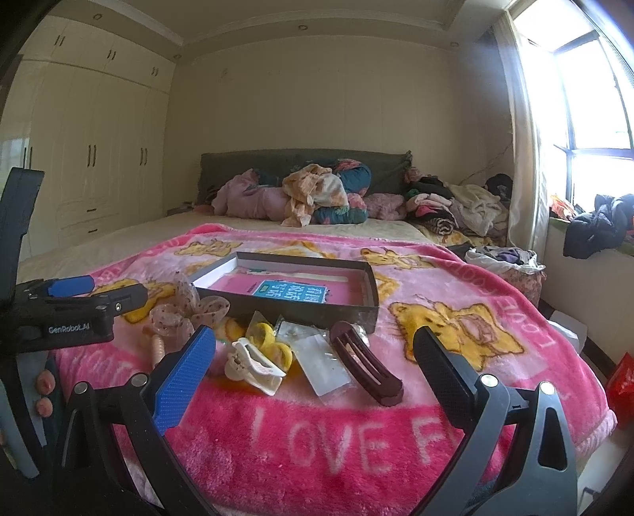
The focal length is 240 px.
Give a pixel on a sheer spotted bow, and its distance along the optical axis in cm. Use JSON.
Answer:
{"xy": [186, 314], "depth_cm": 27.4}

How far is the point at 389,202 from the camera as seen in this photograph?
5.870 feet

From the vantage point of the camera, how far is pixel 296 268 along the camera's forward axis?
529mm

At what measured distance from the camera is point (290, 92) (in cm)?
213.8

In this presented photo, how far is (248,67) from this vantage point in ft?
6.84

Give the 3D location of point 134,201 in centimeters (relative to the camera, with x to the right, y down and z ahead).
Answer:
(-205.1, -66.8, 215.3)

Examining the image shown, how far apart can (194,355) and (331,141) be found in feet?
8.15

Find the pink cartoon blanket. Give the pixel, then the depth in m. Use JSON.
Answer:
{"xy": [456, 318], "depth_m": 0.347}

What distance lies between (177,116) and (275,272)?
3066mm

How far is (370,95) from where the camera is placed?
2.04 m

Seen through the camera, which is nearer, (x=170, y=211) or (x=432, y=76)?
(x=432, y=76)

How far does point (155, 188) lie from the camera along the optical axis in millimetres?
2464

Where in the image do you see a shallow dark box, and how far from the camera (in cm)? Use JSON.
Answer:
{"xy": [293, 312], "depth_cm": 31.1}

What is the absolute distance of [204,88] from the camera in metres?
2.20

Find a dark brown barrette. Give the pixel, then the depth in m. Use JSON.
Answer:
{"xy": [367, 363], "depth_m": 0.229}

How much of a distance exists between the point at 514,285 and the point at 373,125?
6.357 feet

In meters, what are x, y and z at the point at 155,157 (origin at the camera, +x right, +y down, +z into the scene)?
(-1.977, -1.276, 2.340)

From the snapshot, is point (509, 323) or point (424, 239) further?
point (424, 239)

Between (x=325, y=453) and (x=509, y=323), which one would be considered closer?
(x=325, y=453)

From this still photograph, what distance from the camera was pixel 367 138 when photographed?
2172 millimetres

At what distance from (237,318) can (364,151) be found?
229.7 cm

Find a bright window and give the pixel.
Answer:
(587,119)
